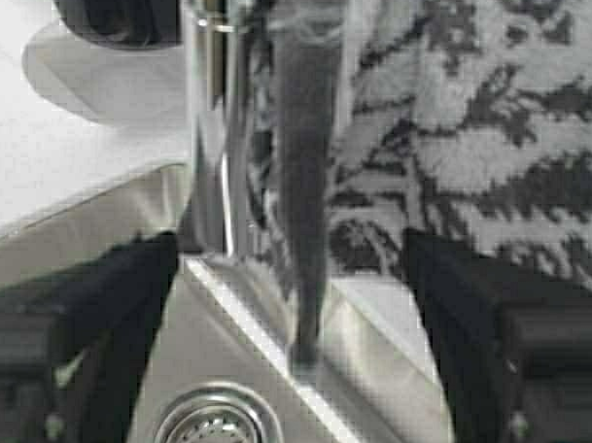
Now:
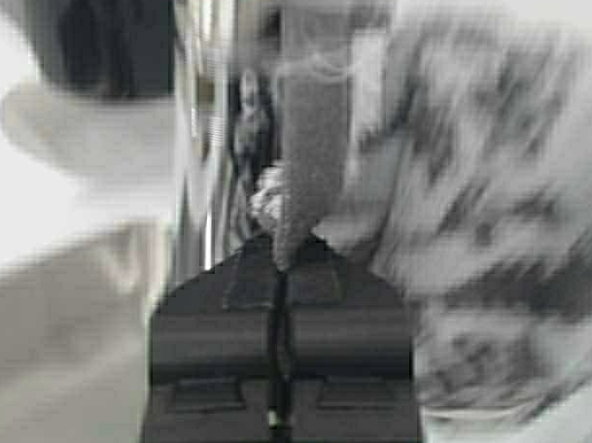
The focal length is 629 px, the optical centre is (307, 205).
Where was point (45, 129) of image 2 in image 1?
[70, 78]
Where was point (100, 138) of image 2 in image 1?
[125, 85]
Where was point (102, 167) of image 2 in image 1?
[129, 114]
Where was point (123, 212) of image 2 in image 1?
[152, 157]
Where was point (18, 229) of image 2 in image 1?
[50, 178]
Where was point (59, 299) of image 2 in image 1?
[95, 246]
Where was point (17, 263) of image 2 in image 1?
[50, 211]
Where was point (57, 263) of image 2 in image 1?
[90, 210]
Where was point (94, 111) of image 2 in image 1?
[118, 58]
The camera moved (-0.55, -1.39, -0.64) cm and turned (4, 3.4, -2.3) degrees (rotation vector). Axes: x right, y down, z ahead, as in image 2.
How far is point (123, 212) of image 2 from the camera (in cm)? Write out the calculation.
Match in image 1: (152, 157)
Lens distortion: small
Corrected for the turn = (152, 157) rotated by (-4, -3.4, 2.3) degrees = (114, 194)
Parallax in y = 194 - 212 = -18 px
Pixels from centre = 194 - 205 = -11 px
Depth = (focal length * move down - pixels from centre * move ahead) / parallax = (629 * (-1.39) - (-11) * (-0.64)) / (-18) = (-874.31 - 7.04) / (-18) = -881.35 / (-18) = 49.0 cm
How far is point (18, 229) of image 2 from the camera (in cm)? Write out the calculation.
Match in image 1: (50, 178)
Lens distortion: small
Corrected for the turn = (50, 178) rotated by (-4, -3.4, 2.3) degrees = (6, 210)
Parallax in y = 210 - 229 = -19 px
Pixels from centre = 210 - 205 = 5 px
Depth = (focal length * move down - pixels from centre * move ahead) / parallax = (629 * (-1.39) - 5 * (-0.64)) / (-19) = (-874.31 - (-3.2)) / (-19) = -871.11 / (-19) = 45.8 cm
